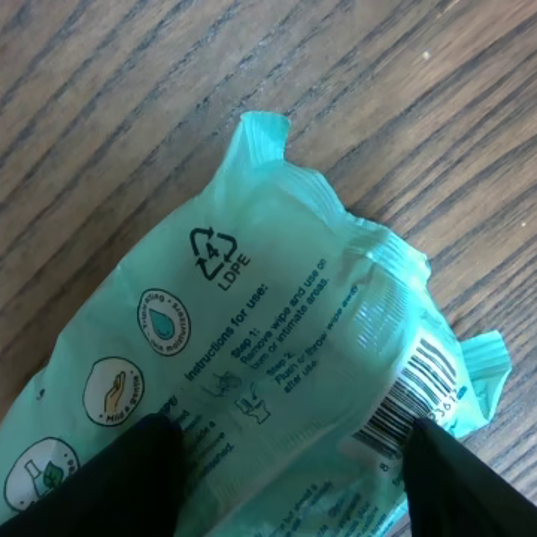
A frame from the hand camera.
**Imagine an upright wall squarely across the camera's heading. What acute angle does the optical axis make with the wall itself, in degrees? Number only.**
8

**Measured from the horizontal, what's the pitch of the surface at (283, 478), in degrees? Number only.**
4

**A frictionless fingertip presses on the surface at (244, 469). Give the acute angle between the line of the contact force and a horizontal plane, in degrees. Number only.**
69

